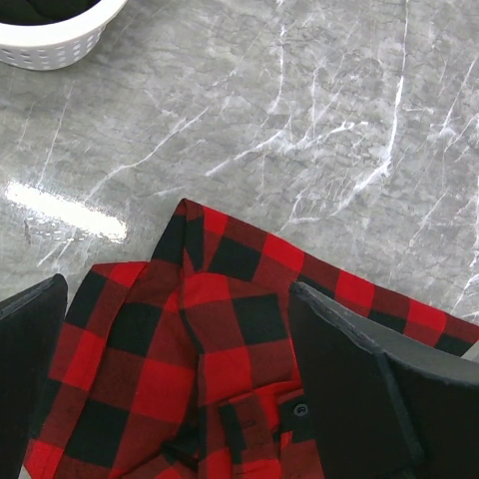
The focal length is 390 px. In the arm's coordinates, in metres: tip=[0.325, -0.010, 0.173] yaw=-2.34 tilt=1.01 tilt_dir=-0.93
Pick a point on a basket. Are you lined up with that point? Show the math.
Basket: pixel (45, 47)
Where the gripper would land if it went straight down: (134, 286)
Offset right in the image ~ -0.062 m
Offset up in the image ~ 0.135 m
Image right, in the arm's axes = (cos(yaw), sin(yaw)) = (cos(-2.34), sin(-2.34)) = (-0.696, -0.718)
Image up, in the arm's axes = (-sin(yaw), cos(yaw)) = (0.718, -0.696)
Move = offset right * image right + offset up * image up = -0.062 * (-0.696, -0.718) + 0.135 * (0.718, -0.696) = (0.140, -0.049) m
New position = tip + move = (0.325, -0.010) + (0.140, -0.049) = (0.465, -0.059) m
Length of the move = sqrt(0.140**2 + (-0.049)**2) = 0.148 m
Lined up (within 0.02 m)? 0.148 >= 0.02, so no
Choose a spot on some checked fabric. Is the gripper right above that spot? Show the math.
Checked fabric: pixel (174, 383)
Where the gripper would land if it went straight down: (134, 286)
Offset right in the image ~ 0.033 m
Offset up in the image ~ -0.072 m
Image right, in the arm's axes = (cos(yaw), sin(yaw)) = (cos(-2.34), sin(-2.34)) = (-0.696, -0.718)
Image up, in the arm's axes = (-sin(yaw), cos(yaw)) = (0.718, -0.696)
Move = offset right * image right + offset up * image up = 0.033 * (-0.696, -0.718) + (-0.072) * (0.718, -0.696) = (-0.075, 0.026) m
New position = tip + move = (0.325, -0.010) + (-0.075, 0.026) = (0.250, 0.016) m
Length of the move = sqrt((-0.075)**2 + 0.026**2) = 0.079 m
Lined up (within 0.02 m)? 0.079 >= 0.02, so no
